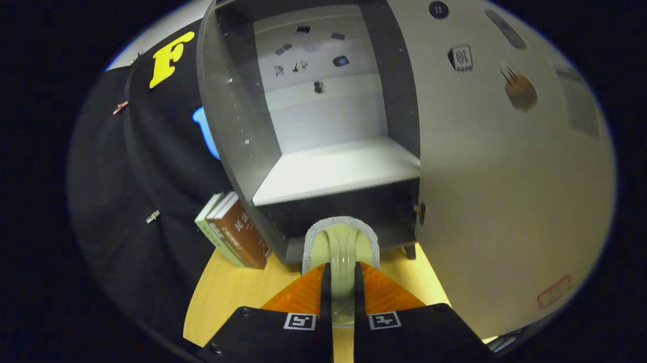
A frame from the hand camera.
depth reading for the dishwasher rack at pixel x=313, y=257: Not found.
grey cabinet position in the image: x=227, y=122
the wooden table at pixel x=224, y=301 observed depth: 372 mm.
